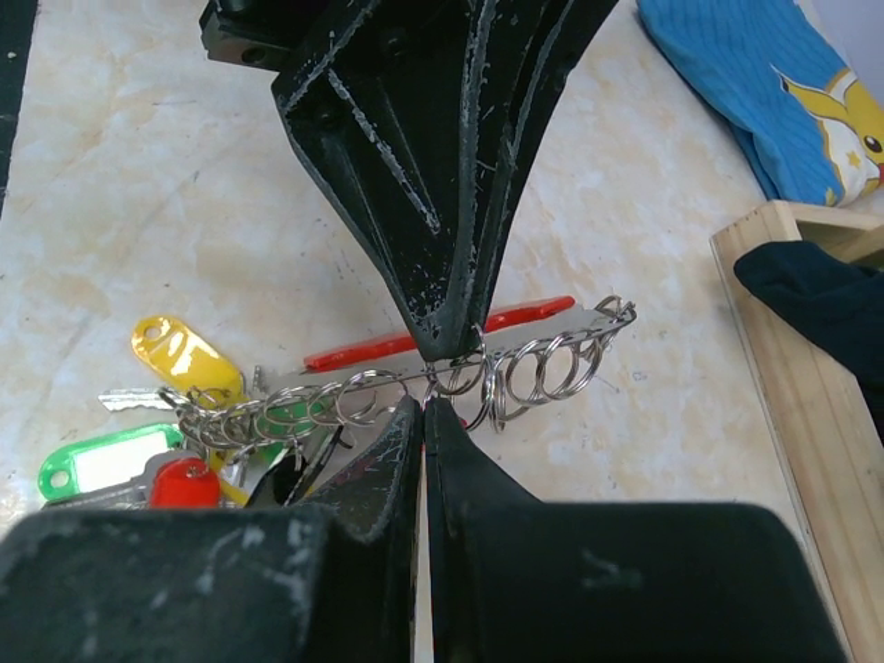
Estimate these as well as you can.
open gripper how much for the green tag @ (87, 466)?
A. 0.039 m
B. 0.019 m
B
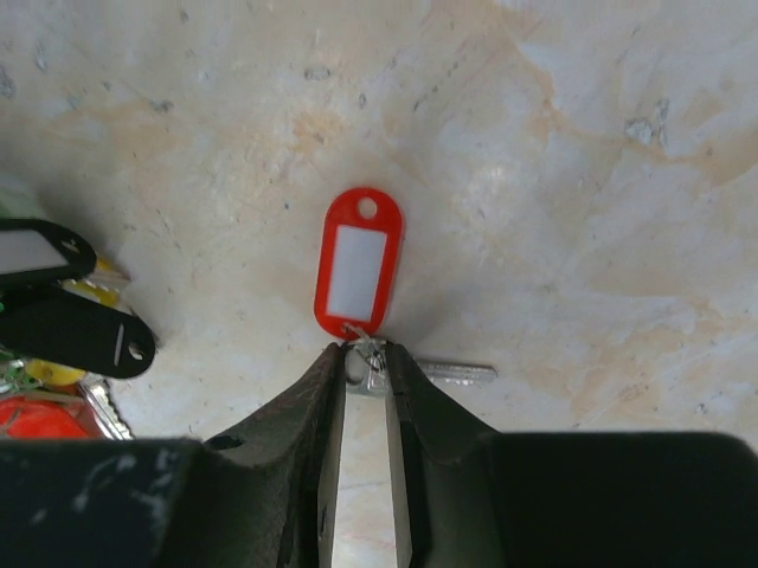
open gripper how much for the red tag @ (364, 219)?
0.022 m.
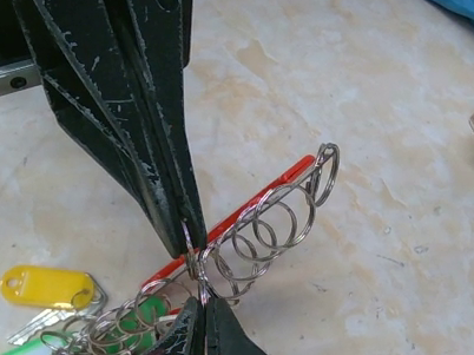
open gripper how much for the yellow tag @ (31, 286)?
0.021 m.
